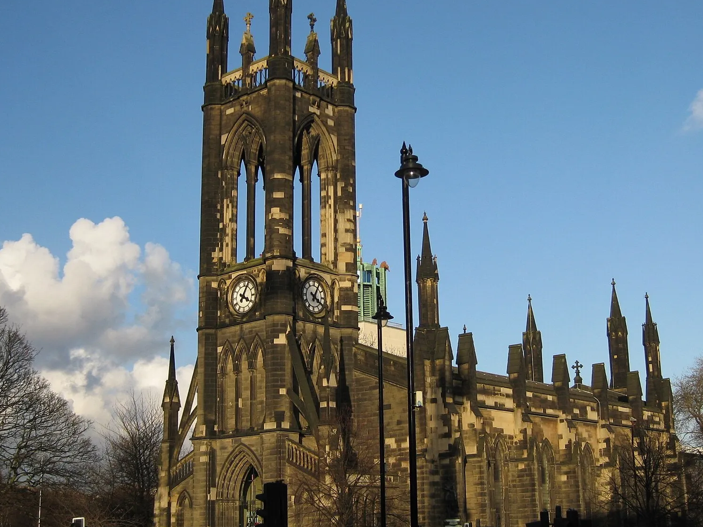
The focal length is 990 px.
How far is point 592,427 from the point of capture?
60.9 meters

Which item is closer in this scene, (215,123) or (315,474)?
(315,474)

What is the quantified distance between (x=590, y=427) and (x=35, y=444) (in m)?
32.8

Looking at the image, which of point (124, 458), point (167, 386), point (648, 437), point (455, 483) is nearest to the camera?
point (455, 483)

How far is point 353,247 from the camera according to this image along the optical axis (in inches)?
2055

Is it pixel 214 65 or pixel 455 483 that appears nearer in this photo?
pixel 455 483

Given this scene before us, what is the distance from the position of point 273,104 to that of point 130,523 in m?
29.1

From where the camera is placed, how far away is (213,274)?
50.4 metres

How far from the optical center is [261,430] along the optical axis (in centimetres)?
4561

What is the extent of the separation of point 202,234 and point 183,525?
48.1 ft

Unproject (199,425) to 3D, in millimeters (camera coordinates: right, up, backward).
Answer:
(-7400, -7931, -48517)

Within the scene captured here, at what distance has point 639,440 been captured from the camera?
58614mm

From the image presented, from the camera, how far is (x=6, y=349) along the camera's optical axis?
159 feet

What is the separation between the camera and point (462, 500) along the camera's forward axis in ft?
145

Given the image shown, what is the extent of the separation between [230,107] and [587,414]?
28.5 metres

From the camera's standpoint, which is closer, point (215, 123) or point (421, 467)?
point (421, 467)

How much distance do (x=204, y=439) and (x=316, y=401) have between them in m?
6.04

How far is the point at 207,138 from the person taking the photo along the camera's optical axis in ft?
173

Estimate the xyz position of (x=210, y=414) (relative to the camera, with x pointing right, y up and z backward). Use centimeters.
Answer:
(-686, -736, -4840)

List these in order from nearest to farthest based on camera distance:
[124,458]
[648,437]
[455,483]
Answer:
1. [455,483]
2. [648,437]
3. [124,458]

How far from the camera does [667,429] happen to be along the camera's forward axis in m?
69.0

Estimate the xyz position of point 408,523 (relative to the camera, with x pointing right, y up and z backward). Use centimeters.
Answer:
(244, -1118, -4253)

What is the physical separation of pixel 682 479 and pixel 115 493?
38839mm
